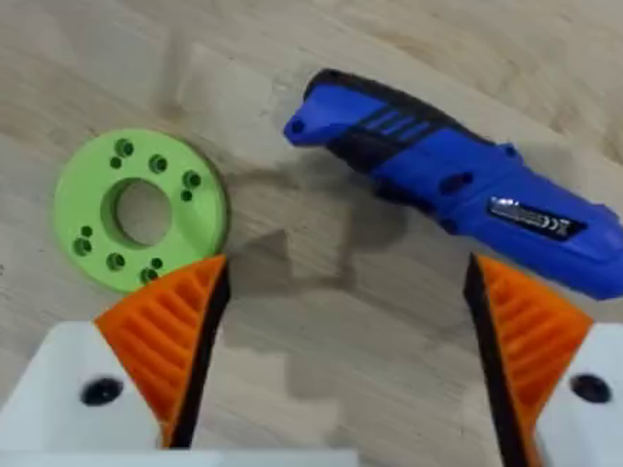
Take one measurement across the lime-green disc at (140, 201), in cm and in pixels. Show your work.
Actual span ≈ 8.6 cm
Edges: (59, 239), (210, 170)
Apparent span = √((210 − 59)² + (239 − 170)²) = 166 px
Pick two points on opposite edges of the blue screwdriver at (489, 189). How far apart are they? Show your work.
Actual span ≈ 5.0 cm
Edges: (467, 235), (511, 145)
Apparent span = √((511 − 467)² + (235 − 145)²) = 100 px
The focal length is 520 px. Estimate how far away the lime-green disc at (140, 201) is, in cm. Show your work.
Depth = focal length × actual span ÷ apparent span = 520 × 8.6 ÷ 166 = 26.9 cm
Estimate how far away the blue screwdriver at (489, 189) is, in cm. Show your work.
Depth = focal length × actual span ÷ apparent span = 520 × 5.0 ÷ 100 = 26.0 cm
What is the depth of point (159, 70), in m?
0.281
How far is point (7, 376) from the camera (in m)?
0.295
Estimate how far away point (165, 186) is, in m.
0.267
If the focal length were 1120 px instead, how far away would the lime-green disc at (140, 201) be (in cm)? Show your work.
Depth = focal length × actual span ÷ apparent span = 1120 × 8.6 ÷ 166 = 58.0 cm
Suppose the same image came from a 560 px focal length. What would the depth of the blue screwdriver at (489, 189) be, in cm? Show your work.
Depth = focal length × actual span ÷ apparent span = 560 × 5.0 ÷ 100 = 28.0 cm
